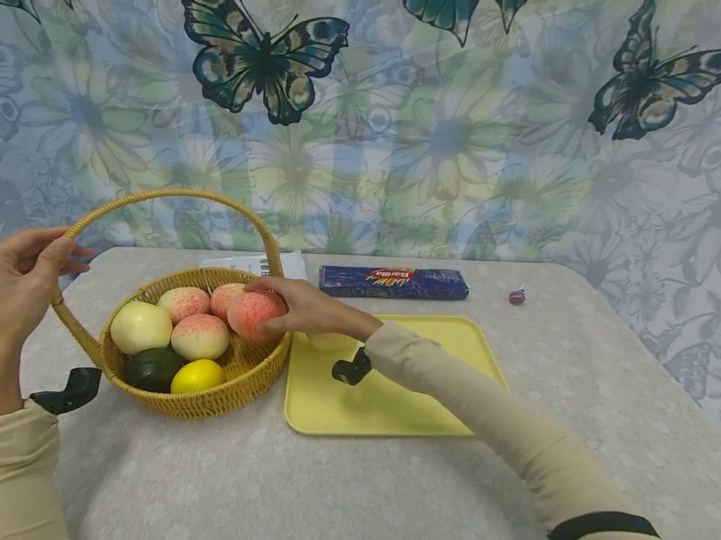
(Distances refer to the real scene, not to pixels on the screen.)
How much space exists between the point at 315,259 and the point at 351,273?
11.7cm

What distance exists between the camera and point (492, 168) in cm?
65.8

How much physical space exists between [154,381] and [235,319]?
0.119 m

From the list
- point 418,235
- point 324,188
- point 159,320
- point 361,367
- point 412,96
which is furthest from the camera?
point 418,235

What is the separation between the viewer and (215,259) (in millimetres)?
703

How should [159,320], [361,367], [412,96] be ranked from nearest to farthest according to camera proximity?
[361,367]
[159,320]
[412,96]

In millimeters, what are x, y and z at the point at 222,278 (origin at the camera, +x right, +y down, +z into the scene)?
(-226, 15, 574)

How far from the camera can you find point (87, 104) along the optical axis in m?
0.548

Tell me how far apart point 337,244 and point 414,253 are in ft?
0.544

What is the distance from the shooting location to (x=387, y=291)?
656mm

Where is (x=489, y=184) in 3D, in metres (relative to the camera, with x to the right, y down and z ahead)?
(0.234, -0.175, 0.678)

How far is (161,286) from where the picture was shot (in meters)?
0.535

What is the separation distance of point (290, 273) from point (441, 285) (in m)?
0.282

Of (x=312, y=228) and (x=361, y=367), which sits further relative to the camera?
(x=312, y=228)

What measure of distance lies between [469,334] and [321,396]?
0.260m

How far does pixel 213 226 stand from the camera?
28.27 inches

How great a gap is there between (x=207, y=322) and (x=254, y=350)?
0.310 feet

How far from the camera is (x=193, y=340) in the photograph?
1.501ft

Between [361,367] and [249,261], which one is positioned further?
[249,261]

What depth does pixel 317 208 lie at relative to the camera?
0.708 metres

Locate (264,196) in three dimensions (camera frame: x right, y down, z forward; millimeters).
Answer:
(-183, -157, 675)

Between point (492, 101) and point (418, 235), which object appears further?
point (418, 235)

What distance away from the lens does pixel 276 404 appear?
1.525ft
